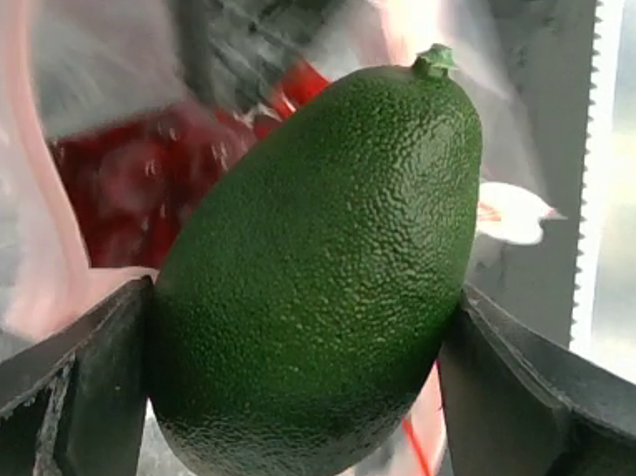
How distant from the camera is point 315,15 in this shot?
0.305ft

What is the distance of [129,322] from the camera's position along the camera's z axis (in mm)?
119

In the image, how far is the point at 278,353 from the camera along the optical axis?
113 mm

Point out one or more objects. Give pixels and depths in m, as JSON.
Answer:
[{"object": "avocado", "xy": [320, 283], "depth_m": 0.111}]

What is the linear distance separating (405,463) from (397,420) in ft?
0.932

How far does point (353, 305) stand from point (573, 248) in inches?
13.63

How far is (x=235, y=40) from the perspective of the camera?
0.090m

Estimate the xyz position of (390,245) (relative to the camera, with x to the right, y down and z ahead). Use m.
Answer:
(0.012, 0.001, 0.112)

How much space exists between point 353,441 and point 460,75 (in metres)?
0.315

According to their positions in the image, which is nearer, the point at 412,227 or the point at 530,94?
the point at 412,227

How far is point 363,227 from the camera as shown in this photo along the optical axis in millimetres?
111

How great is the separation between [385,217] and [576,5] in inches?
14.68

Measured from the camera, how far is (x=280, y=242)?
11.2cm

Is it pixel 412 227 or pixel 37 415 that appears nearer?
pixel 37 415

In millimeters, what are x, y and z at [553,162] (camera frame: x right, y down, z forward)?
(149, -48, 415)

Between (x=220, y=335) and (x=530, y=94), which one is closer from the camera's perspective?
(x=220, y=335)

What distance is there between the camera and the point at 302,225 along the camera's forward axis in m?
0.112

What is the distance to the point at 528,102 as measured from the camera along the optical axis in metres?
0.409
